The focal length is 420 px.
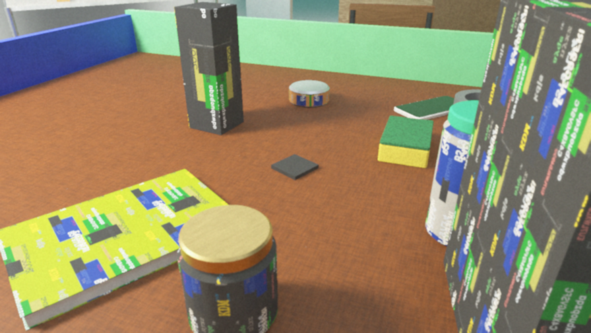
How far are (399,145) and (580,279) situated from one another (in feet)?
1.436

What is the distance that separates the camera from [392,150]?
0.636 metres

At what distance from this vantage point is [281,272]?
434mm

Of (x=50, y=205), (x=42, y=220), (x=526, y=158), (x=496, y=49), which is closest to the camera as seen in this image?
(x=526, y=158)

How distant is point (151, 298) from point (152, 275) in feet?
0.107

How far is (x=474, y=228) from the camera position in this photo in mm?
344

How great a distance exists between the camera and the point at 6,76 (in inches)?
36.57

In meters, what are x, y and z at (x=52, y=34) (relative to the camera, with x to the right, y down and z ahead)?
(-0.591, -0.320, 1.016)

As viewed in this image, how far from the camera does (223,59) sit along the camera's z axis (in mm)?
695

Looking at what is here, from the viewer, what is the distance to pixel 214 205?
514 mm

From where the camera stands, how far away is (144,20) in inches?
48.75

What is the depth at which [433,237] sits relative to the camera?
1.559ft

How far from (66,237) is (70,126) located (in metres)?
0.387

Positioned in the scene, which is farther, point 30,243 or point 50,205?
point 50,205

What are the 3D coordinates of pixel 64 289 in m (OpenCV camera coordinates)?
(-0.215, 0.115, 0.390)

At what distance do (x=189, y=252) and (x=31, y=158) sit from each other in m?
0.487

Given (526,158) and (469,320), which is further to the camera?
(469,320)
